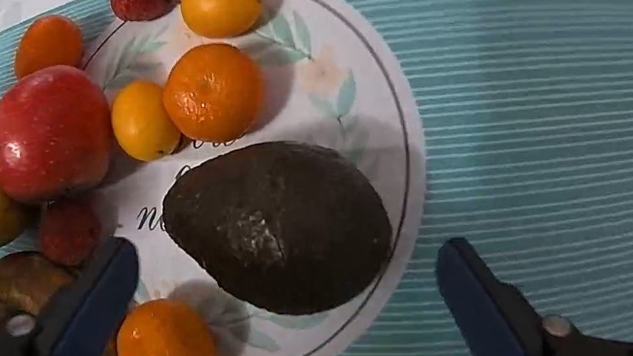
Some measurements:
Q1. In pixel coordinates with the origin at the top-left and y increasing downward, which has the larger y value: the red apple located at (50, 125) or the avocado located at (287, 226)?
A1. the avocado

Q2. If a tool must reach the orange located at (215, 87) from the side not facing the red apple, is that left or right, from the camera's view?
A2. right

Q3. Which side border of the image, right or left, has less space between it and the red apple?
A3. left

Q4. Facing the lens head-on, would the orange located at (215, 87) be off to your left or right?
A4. right

